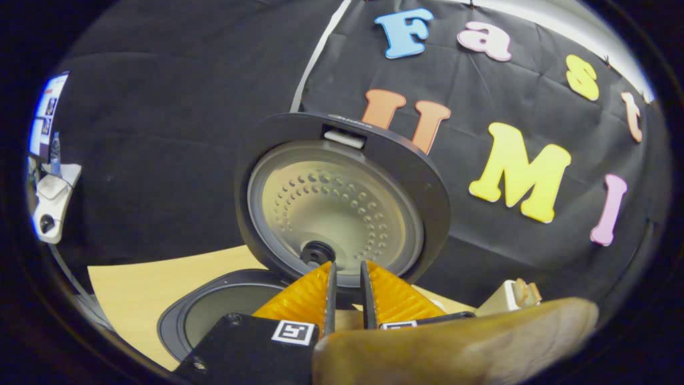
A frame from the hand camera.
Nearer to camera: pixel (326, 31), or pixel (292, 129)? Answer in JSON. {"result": "pixel (292, 129)"}
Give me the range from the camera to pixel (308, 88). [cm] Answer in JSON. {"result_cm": 81.3}
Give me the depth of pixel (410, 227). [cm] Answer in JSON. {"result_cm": 18.9}
